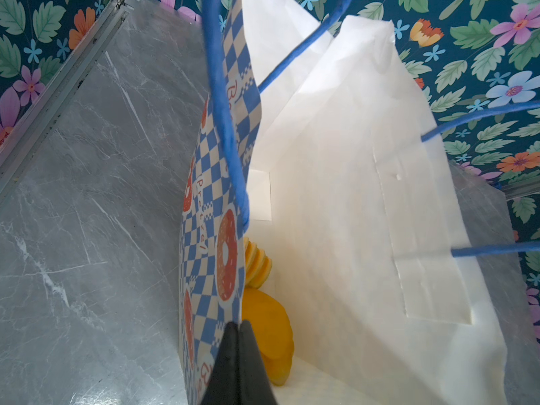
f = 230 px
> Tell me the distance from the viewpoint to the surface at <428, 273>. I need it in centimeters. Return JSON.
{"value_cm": 16.6}
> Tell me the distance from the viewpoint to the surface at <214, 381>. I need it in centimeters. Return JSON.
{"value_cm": 6.4}
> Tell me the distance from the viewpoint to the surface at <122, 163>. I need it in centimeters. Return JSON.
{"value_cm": 33.1}
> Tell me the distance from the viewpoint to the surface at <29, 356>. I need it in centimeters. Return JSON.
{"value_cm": 22.5}
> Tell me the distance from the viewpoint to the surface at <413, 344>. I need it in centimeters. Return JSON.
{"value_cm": 17.1}
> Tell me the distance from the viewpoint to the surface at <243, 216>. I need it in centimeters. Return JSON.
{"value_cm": 9.7}
